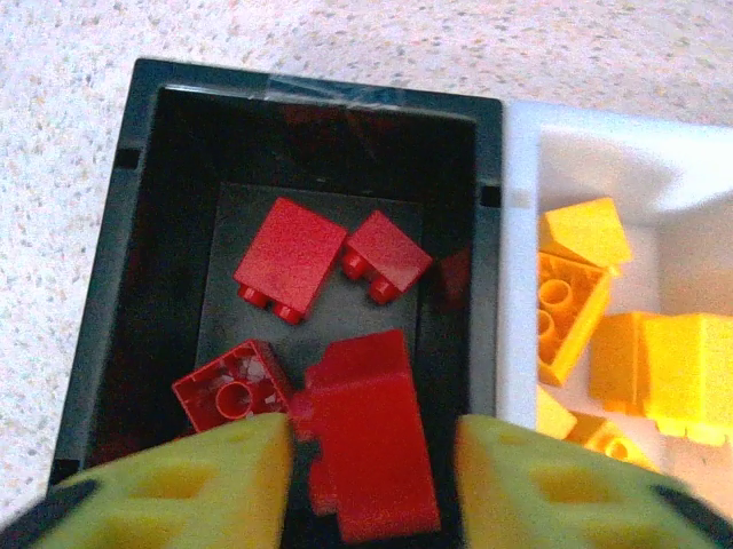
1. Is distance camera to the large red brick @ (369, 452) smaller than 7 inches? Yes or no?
Yes.
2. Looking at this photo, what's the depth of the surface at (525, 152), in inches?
~5.7 inches.
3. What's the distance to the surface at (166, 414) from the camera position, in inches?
~6.6 inches.
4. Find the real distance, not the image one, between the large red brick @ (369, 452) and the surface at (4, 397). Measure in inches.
~7.4 inches.
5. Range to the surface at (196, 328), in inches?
~7.7 inches.
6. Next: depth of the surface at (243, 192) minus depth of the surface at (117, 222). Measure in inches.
~3.2 inches.
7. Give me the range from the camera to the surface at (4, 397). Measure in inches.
~7.5 inches.
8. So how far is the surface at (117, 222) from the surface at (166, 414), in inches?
~3.1 inches.
